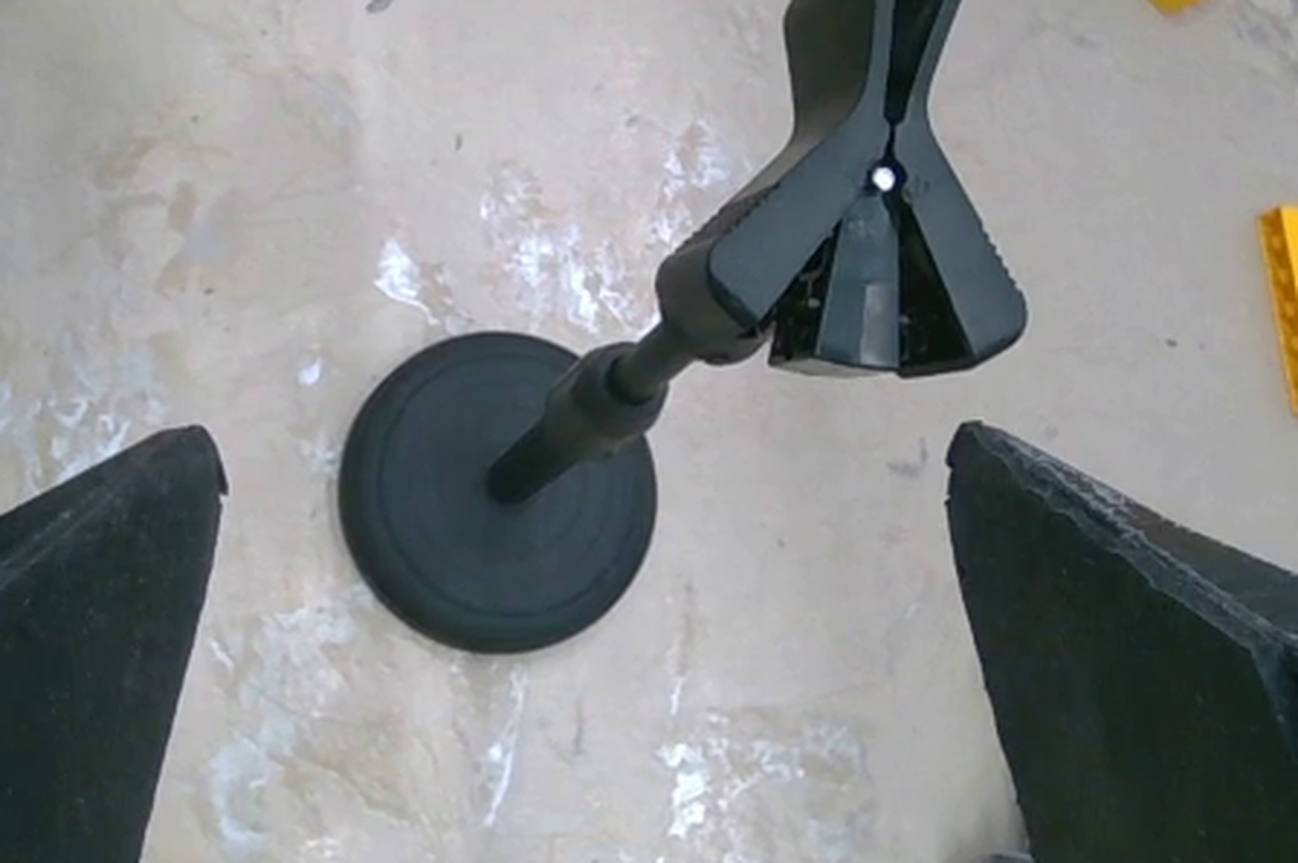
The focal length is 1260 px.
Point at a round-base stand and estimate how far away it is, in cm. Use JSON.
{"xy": [493, 574], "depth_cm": 41.3}
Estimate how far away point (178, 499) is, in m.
0.13
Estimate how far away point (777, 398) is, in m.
0.48
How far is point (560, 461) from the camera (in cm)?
35.6
